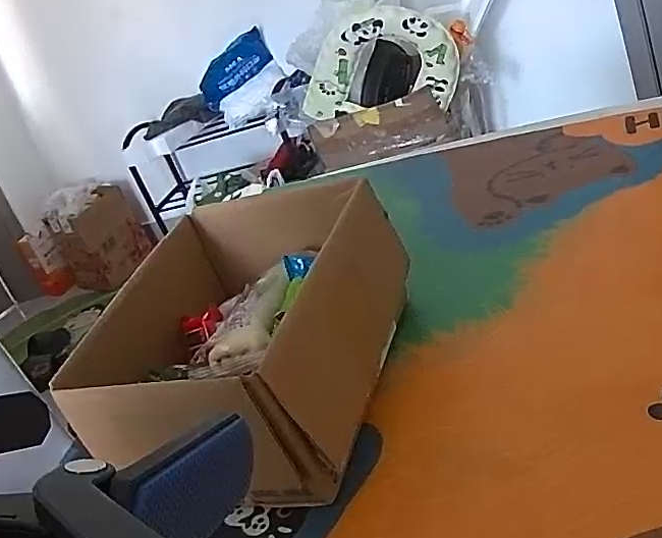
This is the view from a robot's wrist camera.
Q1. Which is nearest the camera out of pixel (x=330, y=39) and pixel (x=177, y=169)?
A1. pixel (x=330, y=39)

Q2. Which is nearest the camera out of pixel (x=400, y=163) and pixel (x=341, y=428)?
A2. pixel (x=341, y=428)

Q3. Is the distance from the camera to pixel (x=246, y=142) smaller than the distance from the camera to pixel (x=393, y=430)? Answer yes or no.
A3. no

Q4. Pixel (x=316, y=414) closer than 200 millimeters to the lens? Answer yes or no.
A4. no

